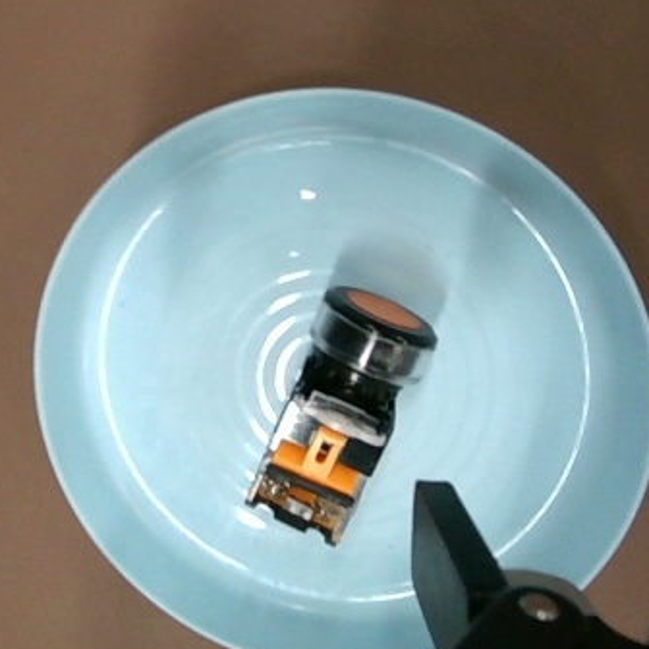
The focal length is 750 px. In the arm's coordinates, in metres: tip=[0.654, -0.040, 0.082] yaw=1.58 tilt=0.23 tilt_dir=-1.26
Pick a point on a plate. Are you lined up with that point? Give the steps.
Plate: pixel (124, 346)
Going straight down, the gripper lands at: (262, 391)
Error right in the picture ≈ -0.046 m
Error up in the picture ≈ 0.014 m
Picture right, in the arm's axes = (cos(yaw), sin(yaw)) = (cos(1.58), sin(1.58)) = (-0.009, 1.000)
Picture up, in the arm's axes = (-sin(yaw), cos(yaw)) = (-1.000, -0.009)
Move = error right × picture right + error up × picture up = -0.046 × (-0.009, 1.000) + 0.014 × (-1.000, -0.009) = (-0.014, -0.046) m
Goal = tip + move = (0.654, -0.040) + (-0.014, -0.046) = (0.640, -0.086) m
Length of the move = √((-0.014)² + (-0.046)²) = 0.048 m
Lined up (within 0.02 m)? 0.048 ≥ 0.02, so no
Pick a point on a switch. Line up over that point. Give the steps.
Switch: pixel (360, 383)
Going straight down, the gripper lands at: (262, 391)
Error right in the picture ≈ 0.032 m
Error up in the picture ≈ 0.015 m
Picture right, in the arm's axes = (cos(yaw), sin(yaw)) = (cos(1.58), sin(1.58)) = (-0.009, 1.000)
Picture up, in the arm's axes = (-sin(yaw), cos(yaw)) = (-1.000, -0.009)
Move = error right × picture right + error up × picture up = 0.032 × (-0.009, 1.000) + 0.015 × (-1.000, -0.009) = (-0.015, 0.032) m
Goal = tip + move = (0.654, -0.040) + (-0.015, 0.032) = (0.639, -0.008) m
Length of the move = √((-0.015)² + 0.032²) = 0.035 m
Lined up before moving (within 0.02 m)? 0.035 ≥ 0.02, so no
